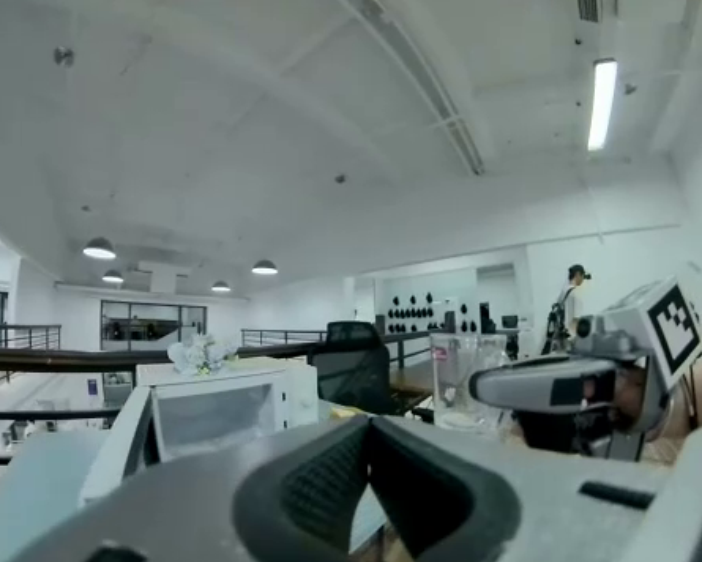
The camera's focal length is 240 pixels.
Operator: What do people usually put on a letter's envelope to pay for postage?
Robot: A stamp
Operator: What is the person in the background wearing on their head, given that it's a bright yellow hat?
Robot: It's a dark cap, not bright yellow.
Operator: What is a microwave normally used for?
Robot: Heating food
Operator: Camera-to-microwave at (x=209, y=408) range? In meters, please. Just the number.
Robot: 0.60
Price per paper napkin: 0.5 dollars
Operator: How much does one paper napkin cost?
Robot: 0.5 dollars
Operator: What's farther from the viewpoint: the spot at (x=298, y=419) or the spot at (x=281, y=152)?
Robot: spot at (x=281, y=152)
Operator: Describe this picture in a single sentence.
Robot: A gripper's dark fingertips point into a bright, white-walled indoor space with railings, hanging lamps, a small white appliance with its door open, and a person standing in the background.
